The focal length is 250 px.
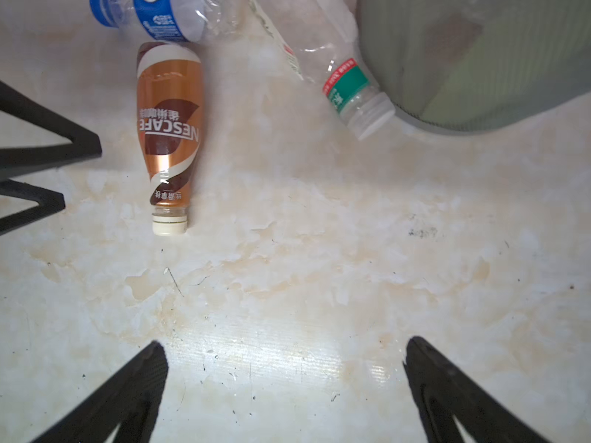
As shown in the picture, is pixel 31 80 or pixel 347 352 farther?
pixel 31 80

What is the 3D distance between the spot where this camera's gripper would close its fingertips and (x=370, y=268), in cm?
17.9

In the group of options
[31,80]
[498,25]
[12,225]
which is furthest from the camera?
[31,80]

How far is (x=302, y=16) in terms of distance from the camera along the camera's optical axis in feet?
0.68

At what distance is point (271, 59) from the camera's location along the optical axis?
0.27 metres

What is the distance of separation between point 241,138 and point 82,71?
0.692ft

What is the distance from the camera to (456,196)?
25.2 centimetres

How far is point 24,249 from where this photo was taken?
279 mm

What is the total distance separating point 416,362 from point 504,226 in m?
0.23

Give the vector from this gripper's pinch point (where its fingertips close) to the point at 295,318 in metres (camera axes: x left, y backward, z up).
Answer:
(-0.005, -0.164, -0.047)

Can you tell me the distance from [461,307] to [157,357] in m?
0.27

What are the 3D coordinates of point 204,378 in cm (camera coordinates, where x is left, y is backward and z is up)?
(9.6, -26.5, -15.5)

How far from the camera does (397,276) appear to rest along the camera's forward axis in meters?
0.26

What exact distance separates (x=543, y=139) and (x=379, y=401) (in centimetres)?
28.7

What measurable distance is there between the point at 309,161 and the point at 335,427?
25.2cm

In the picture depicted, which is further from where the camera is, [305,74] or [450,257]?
[450,257]

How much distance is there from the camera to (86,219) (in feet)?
0.90

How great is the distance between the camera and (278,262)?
262mm

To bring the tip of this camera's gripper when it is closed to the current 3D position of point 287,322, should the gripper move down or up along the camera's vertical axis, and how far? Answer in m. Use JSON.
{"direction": "down", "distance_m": 0.050}

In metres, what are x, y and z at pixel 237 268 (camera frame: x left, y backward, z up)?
(0.062, -0.264, -0.046)

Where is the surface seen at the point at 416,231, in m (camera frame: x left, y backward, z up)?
(-0.120, -0.254, -0.009)

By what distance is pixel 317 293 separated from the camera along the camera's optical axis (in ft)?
0.85

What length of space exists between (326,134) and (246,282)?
169 millimetres

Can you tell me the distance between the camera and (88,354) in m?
0.27

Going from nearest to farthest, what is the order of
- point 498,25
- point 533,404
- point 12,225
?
point 498,25
point 12,225
point 533,404

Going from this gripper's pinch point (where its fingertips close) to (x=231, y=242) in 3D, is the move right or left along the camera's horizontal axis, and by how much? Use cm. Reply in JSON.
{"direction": "left", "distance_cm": 6.4}

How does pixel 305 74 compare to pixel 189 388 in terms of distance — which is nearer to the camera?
pixel 305 74
